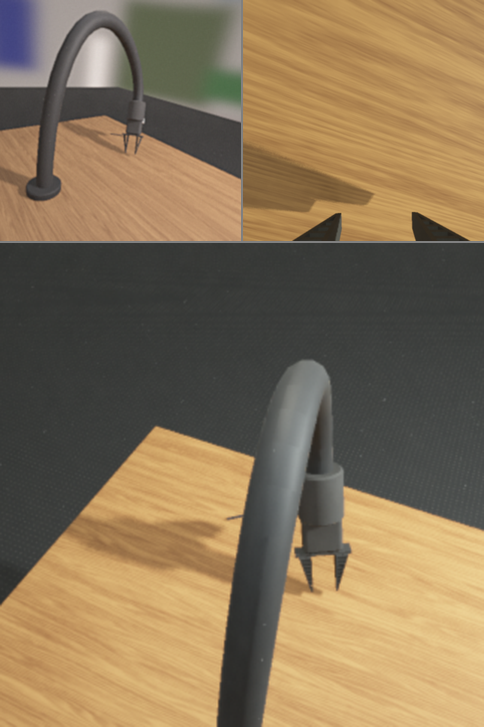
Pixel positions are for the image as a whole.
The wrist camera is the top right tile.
Distance from the spot at pixel (352,201) to the spot at pixel (472,227)? Give it in cm. Just the number.
Answer: 8
Please tell me the depth of the spot at pixel (373,20) as seen from the camera. Give it in cm. Just the number.
Answer: 11
How far from the camera would you say the spot at pixel (352,201) is? Give it in cm. Just the number.
Answer: 14
distance camera the spot at pixel (472,227)
Give it in cm. Just the number.
Answer: 16
please estimate depth for the spot at pixel (320,203)
Give it in cm. Just the number.
Answer: 14
Can you tell how far the spot at pixel (383,218) is from the camera? Give it in cm. Just the number.
Answer: 15
